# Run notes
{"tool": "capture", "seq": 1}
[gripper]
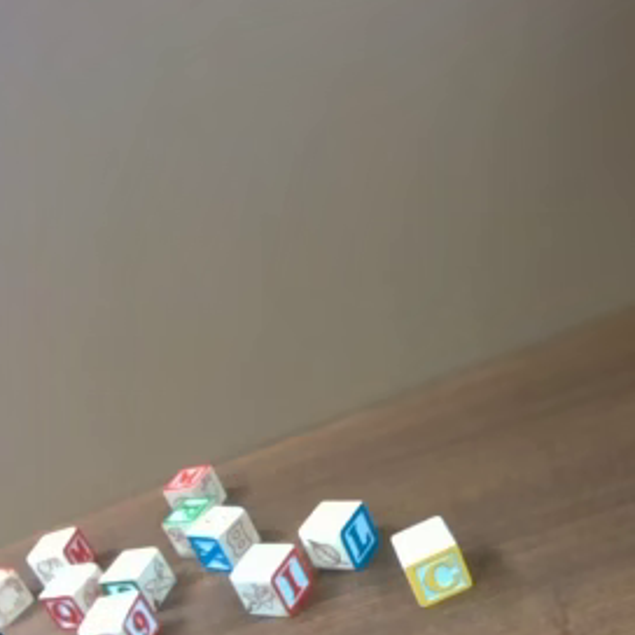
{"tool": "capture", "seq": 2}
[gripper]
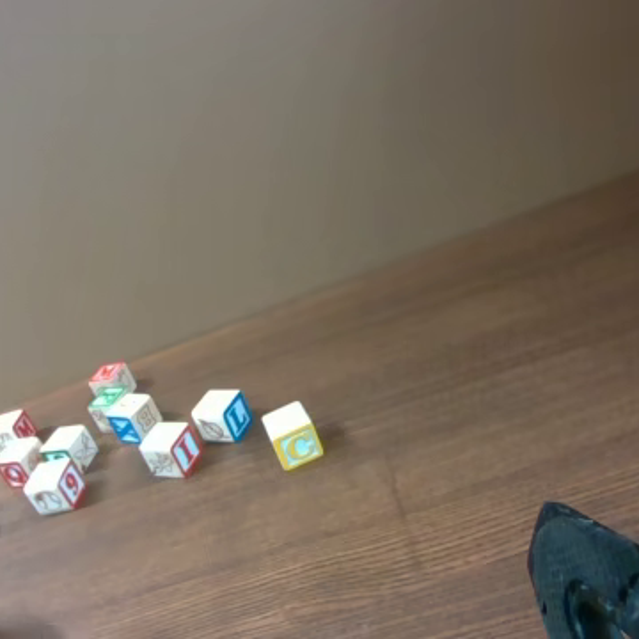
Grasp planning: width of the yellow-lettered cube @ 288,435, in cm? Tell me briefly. Side to side, the width of the yellow-lettered cube @ 288,435 is about 3.1 cm.
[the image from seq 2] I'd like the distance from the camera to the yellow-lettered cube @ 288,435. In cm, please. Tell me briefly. Seen from the camera, the yellow-lettered cube @ 288,435 lies at a depth of 38.1 cm.
